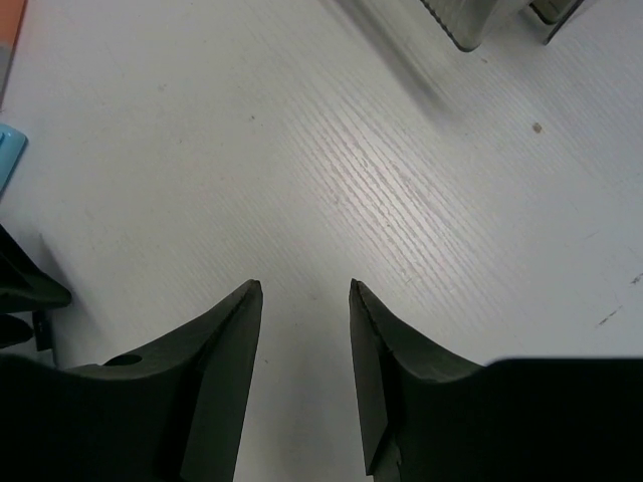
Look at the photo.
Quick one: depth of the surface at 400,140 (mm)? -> Its depth is about 258 mm.
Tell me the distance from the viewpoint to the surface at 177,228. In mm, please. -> 270 mm or so.
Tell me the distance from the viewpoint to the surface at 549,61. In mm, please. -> Somewhere near 252 mm.
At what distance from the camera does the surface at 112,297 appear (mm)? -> The surface at 112,297 sits about 272 mm away.
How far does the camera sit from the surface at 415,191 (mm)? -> That's 256 mm.
